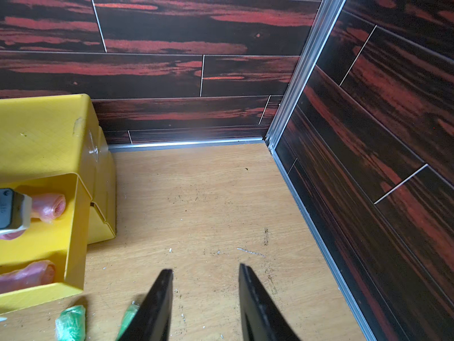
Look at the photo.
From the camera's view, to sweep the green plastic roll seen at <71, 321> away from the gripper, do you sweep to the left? Yes
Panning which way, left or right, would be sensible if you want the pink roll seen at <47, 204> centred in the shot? Left
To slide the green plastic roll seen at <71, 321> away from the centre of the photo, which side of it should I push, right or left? Right
